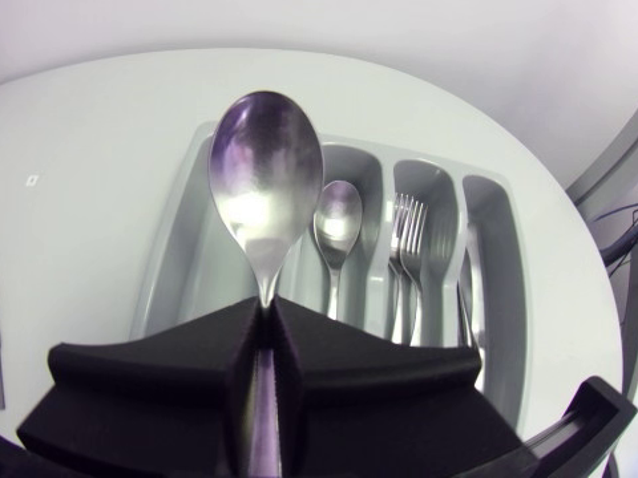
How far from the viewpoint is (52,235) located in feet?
0.685

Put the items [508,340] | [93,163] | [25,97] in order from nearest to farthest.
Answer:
[508,340] < [93,163] < [25,97]

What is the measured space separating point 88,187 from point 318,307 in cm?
25.3

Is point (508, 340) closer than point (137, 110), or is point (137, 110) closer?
point (508, 340)

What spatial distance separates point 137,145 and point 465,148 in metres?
0.388

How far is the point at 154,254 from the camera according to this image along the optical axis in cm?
16.8

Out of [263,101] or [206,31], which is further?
[206,31]

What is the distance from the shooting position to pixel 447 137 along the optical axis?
13.49 inches

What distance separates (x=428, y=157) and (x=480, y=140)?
0.188 m

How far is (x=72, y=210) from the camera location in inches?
8.83

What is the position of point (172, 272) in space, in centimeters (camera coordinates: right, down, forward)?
(-9.7, 2.4, 18.3)

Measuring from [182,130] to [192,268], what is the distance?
164 mm

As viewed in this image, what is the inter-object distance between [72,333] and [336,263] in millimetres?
231

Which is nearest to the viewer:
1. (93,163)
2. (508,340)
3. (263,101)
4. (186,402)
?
(186,402)

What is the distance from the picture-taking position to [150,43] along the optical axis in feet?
1.177

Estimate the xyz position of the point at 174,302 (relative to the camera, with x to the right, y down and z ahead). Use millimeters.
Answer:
(-99, 45, 190)

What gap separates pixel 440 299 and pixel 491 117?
1.569 feet

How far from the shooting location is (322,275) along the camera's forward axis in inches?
9.33

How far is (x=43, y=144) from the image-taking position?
25.1cm

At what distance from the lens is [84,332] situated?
7.19 inches

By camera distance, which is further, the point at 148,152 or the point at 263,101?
the point at 148,152

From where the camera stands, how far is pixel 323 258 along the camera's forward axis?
0.240 m

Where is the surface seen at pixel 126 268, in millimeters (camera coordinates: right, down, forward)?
(-157, 27, 213)
